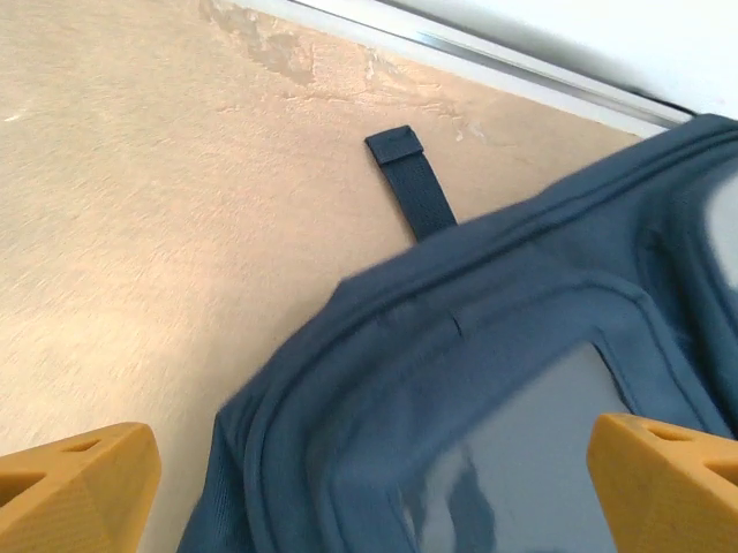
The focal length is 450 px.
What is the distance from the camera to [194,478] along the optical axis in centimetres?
15.8

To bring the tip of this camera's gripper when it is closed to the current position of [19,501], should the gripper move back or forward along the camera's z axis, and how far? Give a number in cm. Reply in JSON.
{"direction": "back", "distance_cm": 3.1}

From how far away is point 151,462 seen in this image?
0.093 meters

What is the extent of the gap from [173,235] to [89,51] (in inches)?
3.10

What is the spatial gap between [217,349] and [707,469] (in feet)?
0.485

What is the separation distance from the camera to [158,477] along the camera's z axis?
0.316 ft

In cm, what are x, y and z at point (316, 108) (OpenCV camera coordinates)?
(-2.2, -7.4, 20.3)

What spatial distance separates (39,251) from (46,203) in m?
0.018

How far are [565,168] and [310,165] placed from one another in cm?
15.0

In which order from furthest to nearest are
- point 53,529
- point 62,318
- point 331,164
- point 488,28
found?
1. point 488,28
2. point 331,164
3. point 62,318
4. point 53,529

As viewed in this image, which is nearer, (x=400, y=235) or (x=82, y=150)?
(x=82, y=150)

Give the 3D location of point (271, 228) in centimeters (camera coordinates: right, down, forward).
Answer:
(-3.8, -1.8, 18.5)

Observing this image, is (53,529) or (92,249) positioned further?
(92,249)

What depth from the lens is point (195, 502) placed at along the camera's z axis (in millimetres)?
157

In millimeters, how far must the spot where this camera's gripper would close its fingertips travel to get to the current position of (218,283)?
103

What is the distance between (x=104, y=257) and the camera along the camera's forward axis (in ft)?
0.527

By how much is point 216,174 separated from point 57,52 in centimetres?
7.2

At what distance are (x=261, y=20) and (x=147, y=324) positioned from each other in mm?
142

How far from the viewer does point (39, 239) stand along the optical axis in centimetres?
15.4

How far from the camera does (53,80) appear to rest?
0.541ft

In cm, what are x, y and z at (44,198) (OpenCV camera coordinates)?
(-11.3, -2.6, 15.7)

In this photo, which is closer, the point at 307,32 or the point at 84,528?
the point at 84,528

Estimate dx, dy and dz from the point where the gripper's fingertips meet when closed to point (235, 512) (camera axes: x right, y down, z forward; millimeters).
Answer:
(-41, 41, 47)

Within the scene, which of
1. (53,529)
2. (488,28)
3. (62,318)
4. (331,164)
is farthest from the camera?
(488,28)

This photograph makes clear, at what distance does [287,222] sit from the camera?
18.8 centimetres

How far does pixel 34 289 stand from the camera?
151 mm

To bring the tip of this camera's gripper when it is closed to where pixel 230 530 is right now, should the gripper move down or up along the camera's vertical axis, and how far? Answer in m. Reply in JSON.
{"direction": "down", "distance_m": 0.046}
